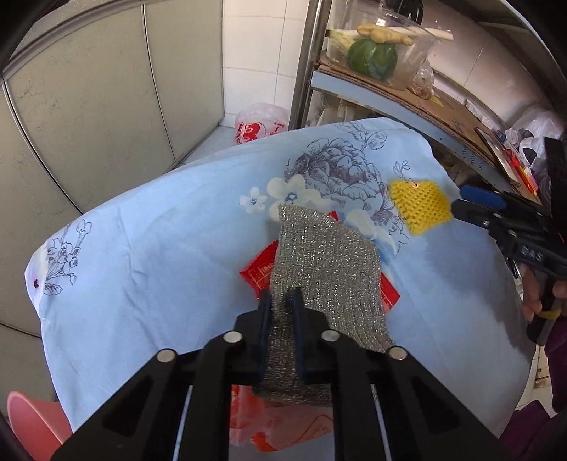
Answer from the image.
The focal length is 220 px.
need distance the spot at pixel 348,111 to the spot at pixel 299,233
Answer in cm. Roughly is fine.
47
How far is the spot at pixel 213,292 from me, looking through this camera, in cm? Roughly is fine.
14
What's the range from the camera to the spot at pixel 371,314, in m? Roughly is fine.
0.12
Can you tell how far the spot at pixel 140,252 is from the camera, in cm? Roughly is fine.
14
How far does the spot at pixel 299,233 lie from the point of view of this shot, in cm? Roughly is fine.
14
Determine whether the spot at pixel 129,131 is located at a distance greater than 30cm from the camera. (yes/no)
yes
